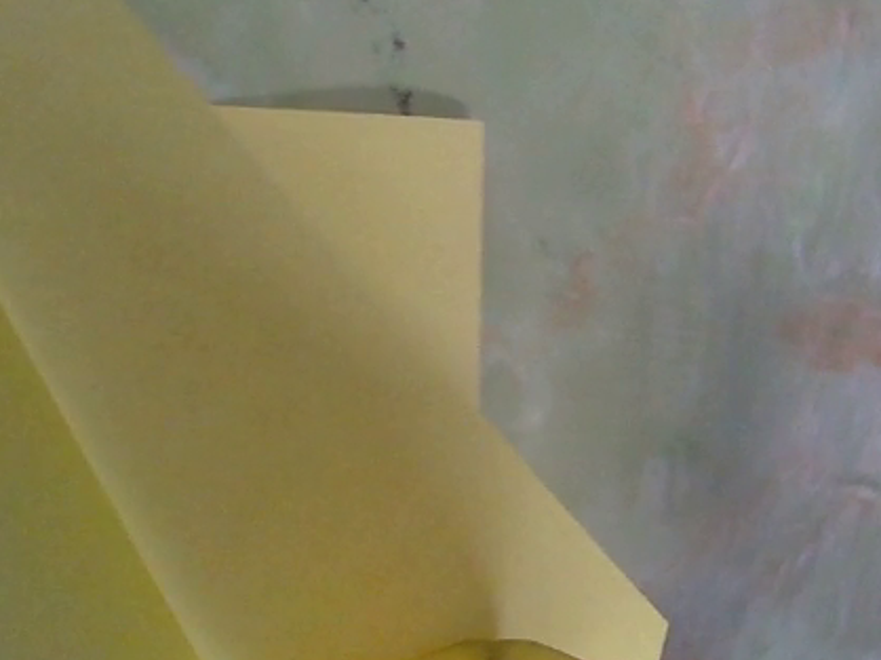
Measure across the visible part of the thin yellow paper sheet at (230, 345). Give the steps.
Actual span ≈ 3.0 cm
Edge pixels: (90, 462), (337, 258)
Span in pixels = sqrt((337 - 90)^2 + (462 - 258)^2) = 320 px
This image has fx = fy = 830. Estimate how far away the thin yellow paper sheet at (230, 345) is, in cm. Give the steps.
Distance = focal length * actual span / span in pixels = 830 * 3.0 / 320 = 7.8 cm
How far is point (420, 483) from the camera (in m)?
0.08
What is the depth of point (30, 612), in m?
0.08
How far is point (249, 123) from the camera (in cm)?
8.7
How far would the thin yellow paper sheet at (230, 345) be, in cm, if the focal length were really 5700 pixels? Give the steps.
Distance = focal length * actual span / span in pixels = 5700 * 3.0 / 320 = 53.4 cm
